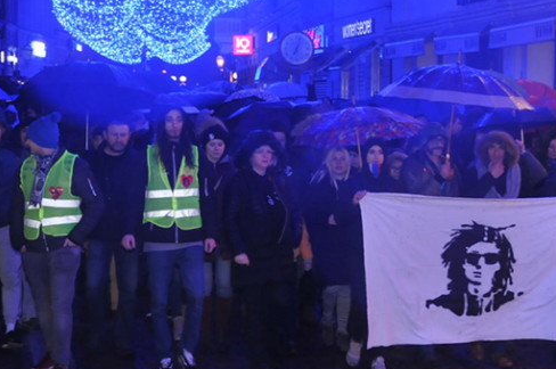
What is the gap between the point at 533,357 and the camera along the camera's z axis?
8912mm

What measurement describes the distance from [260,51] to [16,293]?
49830mm

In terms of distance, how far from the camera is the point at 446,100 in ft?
32.1

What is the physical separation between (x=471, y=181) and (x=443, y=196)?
0.26m

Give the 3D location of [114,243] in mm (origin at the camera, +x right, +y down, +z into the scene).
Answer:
(-1265, 456, 8735)

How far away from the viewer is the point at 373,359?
27.5ft

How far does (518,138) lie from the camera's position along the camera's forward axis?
12289mm

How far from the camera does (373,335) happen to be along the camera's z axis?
816 cm

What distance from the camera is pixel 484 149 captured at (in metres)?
8.84

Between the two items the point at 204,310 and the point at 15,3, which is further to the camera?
the point at 15,3

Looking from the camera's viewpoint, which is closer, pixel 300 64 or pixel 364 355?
pixel 364 355

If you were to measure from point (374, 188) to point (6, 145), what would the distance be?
360 cm

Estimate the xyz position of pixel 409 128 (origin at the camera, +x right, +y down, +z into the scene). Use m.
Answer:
(1.19, -0.51, 10.05)

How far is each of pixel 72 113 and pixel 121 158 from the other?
3.09 meters

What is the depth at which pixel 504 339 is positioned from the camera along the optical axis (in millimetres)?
8473

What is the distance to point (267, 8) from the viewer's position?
5249cm

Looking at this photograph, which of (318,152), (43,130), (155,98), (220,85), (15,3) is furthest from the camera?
(15,3)

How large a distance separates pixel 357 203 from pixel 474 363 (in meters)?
1.62

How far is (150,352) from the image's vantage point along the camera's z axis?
903 centimetres

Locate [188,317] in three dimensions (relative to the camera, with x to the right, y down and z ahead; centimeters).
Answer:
(-66, 98, 828)

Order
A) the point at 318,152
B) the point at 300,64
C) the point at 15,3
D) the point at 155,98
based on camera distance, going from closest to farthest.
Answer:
the point at 318,152
the point at 155,98
the point at 300,64
the point at 15,3

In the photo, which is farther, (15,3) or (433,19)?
(15,3)

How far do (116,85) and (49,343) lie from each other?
5.92 meters
